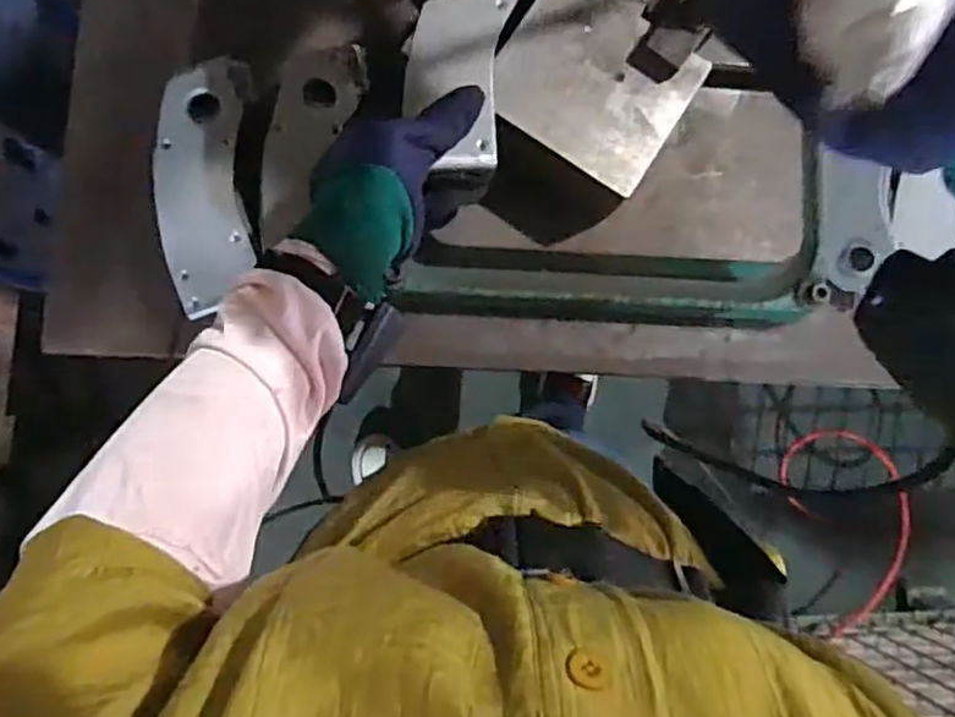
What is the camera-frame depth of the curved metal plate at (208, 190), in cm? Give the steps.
Edges: (192, 68), (212, 313)
Actual span across the line of sight ≈ 18.2 cm
Span in the image = √((212 − 192)² + (313 − 68)²) = 246 px
Focal length ≈ 760 px
Depth = focal length × actual span ÷ span in the image = 760 × 18.2 ÷ 246 = 56.2 cm
